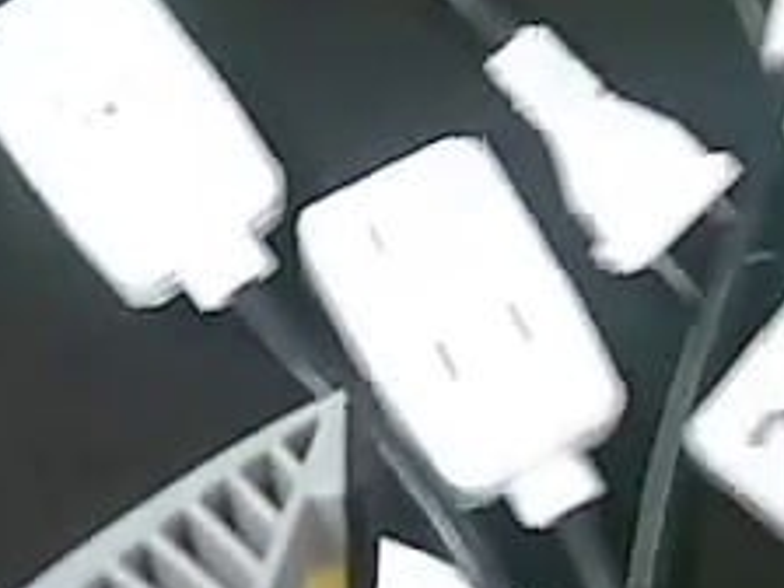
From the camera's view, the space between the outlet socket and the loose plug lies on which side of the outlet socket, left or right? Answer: right
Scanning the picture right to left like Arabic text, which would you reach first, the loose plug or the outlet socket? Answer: the loose plug
